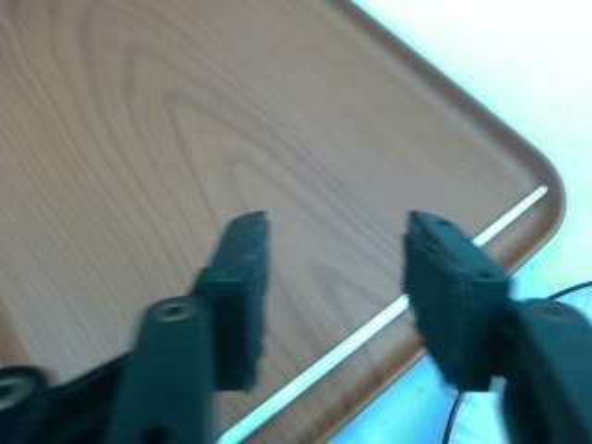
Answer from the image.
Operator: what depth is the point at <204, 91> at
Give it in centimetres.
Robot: 24.2 centimetres.
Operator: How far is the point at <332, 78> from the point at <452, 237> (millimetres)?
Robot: 176 millimetres.
